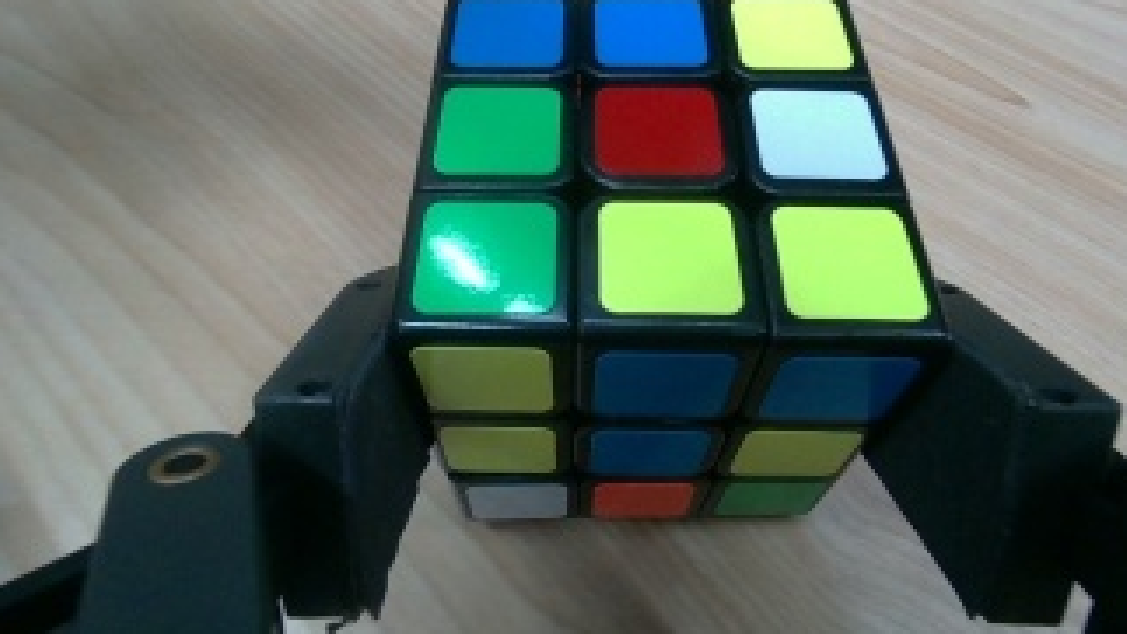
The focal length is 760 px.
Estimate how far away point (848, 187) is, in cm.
7.6
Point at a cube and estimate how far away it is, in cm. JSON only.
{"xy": [670, 236], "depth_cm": 7.3}
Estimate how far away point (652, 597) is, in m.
0.117
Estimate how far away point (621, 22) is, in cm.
8.9
